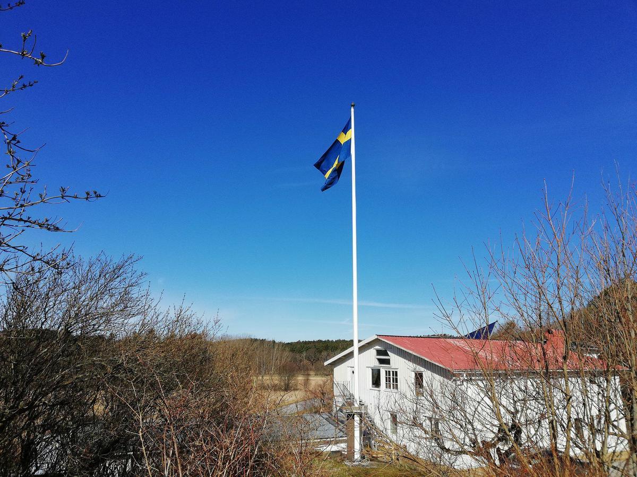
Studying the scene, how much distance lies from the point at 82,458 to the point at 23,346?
3145 millimetres

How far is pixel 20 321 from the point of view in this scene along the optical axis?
10.4 metres

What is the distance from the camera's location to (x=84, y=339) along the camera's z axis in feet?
38.7

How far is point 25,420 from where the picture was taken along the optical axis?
9773 mm

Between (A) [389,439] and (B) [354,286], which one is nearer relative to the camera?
(A) [389,439]

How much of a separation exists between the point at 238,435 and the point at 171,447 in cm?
101

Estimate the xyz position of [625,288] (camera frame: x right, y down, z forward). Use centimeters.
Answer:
(384, 63, 511)

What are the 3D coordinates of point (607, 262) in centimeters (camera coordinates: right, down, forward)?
(383, 31, 542)

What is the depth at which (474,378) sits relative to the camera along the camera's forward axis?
717cm

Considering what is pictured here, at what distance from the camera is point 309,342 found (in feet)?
243

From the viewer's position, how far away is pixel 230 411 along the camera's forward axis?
29.1 ft

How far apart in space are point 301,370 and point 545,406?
54.9m

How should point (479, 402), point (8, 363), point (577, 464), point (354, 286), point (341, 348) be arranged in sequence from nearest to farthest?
point (577, 464) < point (479, 402) < point (8, 363) < point (354, 286) < point (341, 348)

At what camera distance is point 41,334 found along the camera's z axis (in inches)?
418

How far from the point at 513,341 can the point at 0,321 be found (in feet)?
39.3

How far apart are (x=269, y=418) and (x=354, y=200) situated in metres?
8.51

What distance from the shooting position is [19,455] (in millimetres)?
9680

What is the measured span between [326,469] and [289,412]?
20322 mm

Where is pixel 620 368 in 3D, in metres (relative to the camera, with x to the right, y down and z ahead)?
(3.84, 1.65, 5.18)

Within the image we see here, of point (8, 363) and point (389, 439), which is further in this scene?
point (8, 363)

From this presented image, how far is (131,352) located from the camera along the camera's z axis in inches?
481

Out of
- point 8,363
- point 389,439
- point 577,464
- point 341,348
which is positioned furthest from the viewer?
point 341,348
